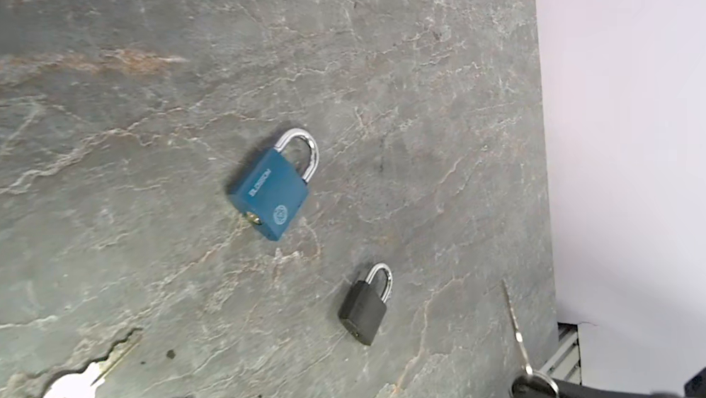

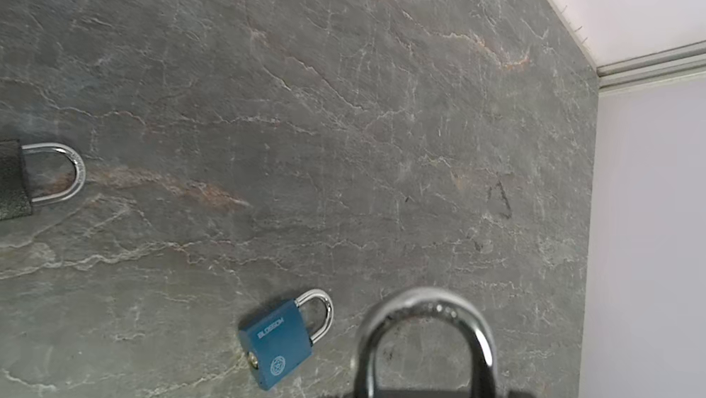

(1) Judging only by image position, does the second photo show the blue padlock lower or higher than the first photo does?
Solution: lower
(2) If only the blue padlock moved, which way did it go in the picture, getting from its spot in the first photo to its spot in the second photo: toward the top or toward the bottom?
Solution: toward the bottom
